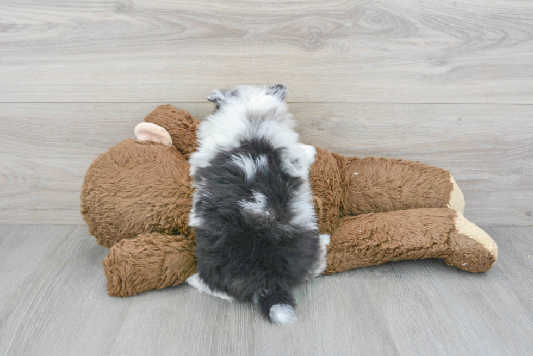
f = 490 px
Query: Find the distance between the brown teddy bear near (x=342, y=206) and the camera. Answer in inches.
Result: 23.8
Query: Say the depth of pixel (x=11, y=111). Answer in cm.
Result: 63.4
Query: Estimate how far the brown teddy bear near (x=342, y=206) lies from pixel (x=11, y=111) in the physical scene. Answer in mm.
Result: 443
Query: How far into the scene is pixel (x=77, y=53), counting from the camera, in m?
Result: 0.604
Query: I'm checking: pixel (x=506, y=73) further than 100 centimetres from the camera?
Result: No.
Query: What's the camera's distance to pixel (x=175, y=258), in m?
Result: 0.534
